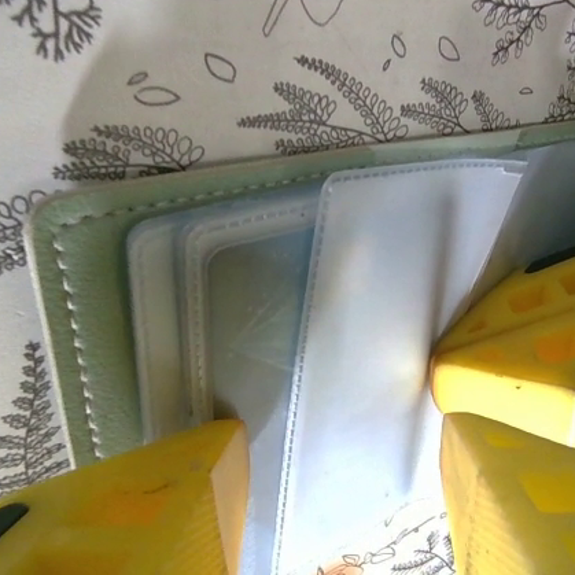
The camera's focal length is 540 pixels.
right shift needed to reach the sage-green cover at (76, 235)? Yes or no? No.
